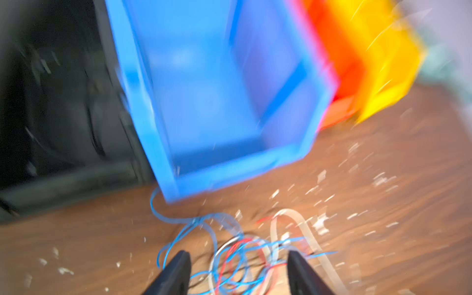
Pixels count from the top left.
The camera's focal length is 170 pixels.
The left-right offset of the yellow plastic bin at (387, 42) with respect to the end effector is 26.5 cm right.
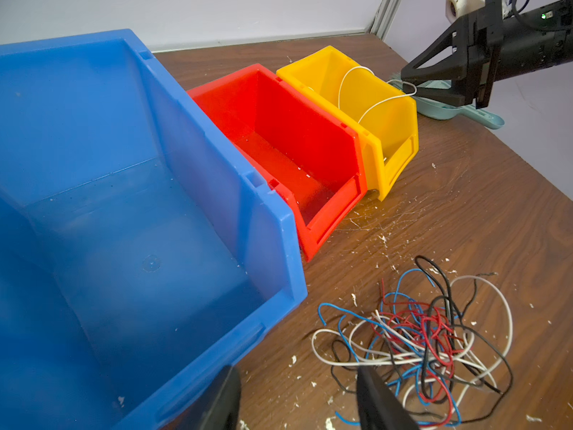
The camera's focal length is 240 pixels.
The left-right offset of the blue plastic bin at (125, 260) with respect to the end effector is 15.4 cm left.
